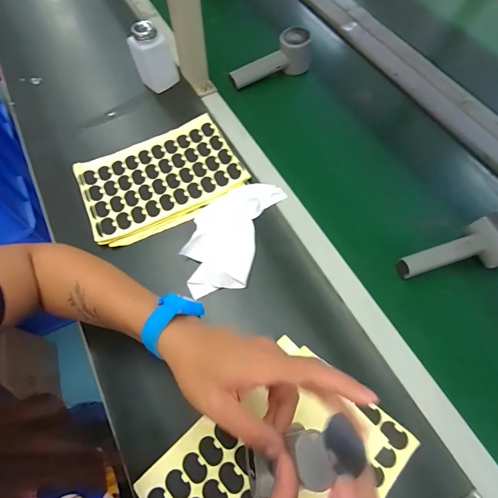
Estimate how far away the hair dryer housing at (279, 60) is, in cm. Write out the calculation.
Endpoints: (236, 89), (309, 32)
Physical size ≈ 16.5 cm
Apparent size = √((309 - 236)² + (89 - 32)²) = 93 px
Focal length ≈ 320 px
Depth = focal length × physical size / apparent size = 320 × 16.5 / 93 = 56.8 cm
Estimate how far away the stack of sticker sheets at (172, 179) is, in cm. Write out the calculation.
Endpoints: (85, 210), (233, 153)
Physical size ≈ 23.9 cm
Apparent size = √((233 - 85)² + (210 - 153)²) = 159 px
Depth = focal length × physical size / apparent size = 320 × 23.9 / 159 = 48.1 cm
